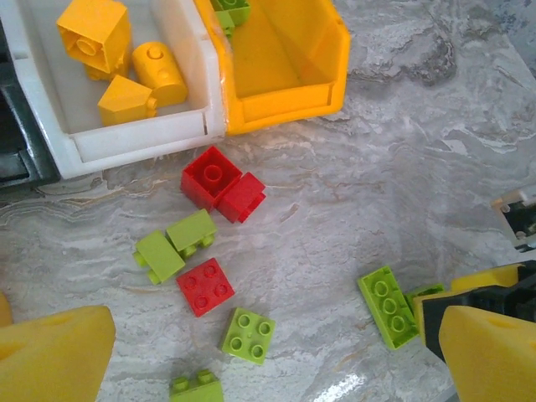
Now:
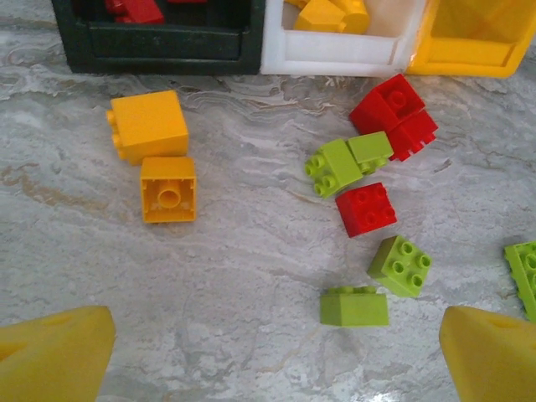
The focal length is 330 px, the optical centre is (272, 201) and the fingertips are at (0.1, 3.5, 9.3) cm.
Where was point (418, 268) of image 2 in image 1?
[261, 336]
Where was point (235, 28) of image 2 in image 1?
[13, 147]
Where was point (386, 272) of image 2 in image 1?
[226, 351]
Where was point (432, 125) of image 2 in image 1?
[260, 185]
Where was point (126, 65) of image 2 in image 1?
out of view
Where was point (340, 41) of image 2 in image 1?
[141, 128]
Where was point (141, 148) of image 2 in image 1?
out of view
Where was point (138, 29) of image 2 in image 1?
out of view
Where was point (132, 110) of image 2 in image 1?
out of view
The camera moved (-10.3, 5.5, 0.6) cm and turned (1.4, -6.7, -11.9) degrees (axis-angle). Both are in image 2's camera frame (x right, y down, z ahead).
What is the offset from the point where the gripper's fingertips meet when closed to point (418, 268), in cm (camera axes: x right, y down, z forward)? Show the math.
Same point in image 1: (261, 336)
Lens distortion: small
With the camera's turn undone = (261, 336) rotated by (-1.4, 6.7, 11.9) degrees = (271, 344)
Disparity in x = 271 - 418 = -147 px
Pixels from centre = 271 - 272 = -1 px
Depth = (focal length * move right - pixels from centre * move ahead) / disparity = (330 * (-10.3) - (-1) * 0.6) / (-147) = (-3399 - (-0.6)) / (-147) = -3398.4 / (-147) = 23.1 cm
Right of the camera = (x - centre x) * depth / focal length = (418 - 272) * 23.1 / 330 = 10.2 cm
Down from the camera = (y - centre y) * depth / focal length = (268 - 201) * 23.1 / 330 = 4.7 cm
From the fingertips = (right, down, depth) - fingertips = (10.2, 4.7, 23.1) - (0.1, 3.5, 9.3) = (10.1, 1.2, 13.8) cm
Between the fingers? no
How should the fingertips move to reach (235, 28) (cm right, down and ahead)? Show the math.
Same point in image 1: (13, 147)
Lens distortion: small
With the camera's turn undone = (13, 147) rotated by (-1.4, 6.7, 11.9) degrees = (85, 115)
Disparity in x = 85 - 235 = -150 px
Pixels from centre = 85 - 272 = -187 px
Depth = (focal length * move right - pixels from centre * move ahead) / disparity = (330 * (-10.3) - (-187) * 0.6) / (-150) = (-3399 - (-112.2)) / (-150) = -3286.8 / (-150) = 21.9 cm
Right of the camera = (x - centre x) * depth / focal length = (235 - 272) * 21.9 / 330 = -2.5 cm
Down from the camera = (y - centre y) * depth / focal length = (28 - 201) * 21.9 / 330 = -11.5 cm
From the fingertips = (right, down, depth) - fingertips = (-2.5, -11.5, 21.9) - (0.1, 3.5, 9.3) = (-2.6, -15.0, 12.6) cm
Between the fingers? no
